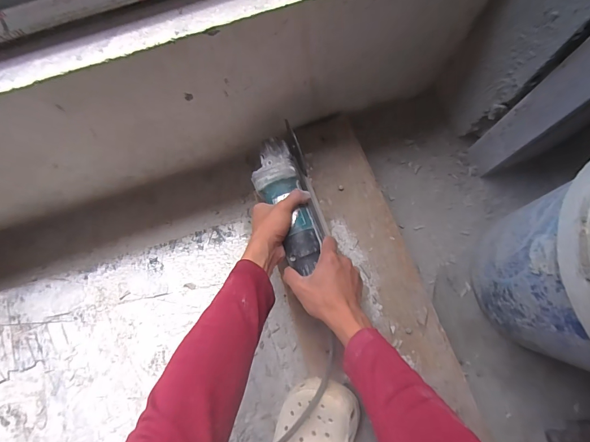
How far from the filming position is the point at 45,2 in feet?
1.046

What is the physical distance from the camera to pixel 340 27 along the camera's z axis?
417 millimetres

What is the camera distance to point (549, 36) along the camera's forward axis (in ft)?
1.326

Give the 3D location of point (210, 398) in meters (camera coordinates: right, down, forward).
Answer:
(-0.075, 0.157, 0.293)

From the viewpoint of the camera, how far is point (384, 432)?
0.332 meters

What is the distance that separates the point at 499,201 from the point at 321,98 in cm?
39.9

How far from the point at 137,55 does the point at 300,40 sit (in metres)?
0.195

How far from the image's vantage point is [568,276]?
1.082ft

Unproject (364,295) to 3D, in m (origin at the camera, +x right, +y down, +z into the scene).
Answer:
(0.114, 0.122, 0.543)

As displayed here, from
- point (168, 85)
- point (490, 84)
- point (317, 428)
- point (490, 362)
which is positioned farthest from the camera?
point (490, 362)

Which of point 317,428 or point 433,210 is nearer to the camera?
point 317,428

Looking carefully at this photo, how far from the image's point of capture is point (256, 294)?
15.76 inches

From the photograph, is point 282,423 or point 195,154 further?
point 195,154

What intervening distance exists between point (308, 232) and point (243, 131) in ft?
0.710

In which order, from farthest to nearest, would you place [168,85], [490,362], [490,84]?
[490,362] → [490,84] → [168,85]

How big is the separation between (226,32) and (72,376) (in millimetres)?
580

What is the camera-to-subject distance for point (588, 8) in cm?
35.4

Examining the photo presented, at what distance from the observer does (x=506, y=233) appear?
0.501 m

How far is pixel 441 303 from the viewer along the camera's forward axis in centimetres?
59.5

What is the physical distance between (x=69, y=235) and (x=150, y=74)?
0.414 metres

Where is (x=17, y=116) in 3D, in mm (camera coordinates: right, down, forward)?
(-314, -119, 373)

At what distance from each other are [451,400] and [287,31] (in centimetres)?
57.0

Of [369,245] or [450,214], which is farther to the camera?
[450,214]
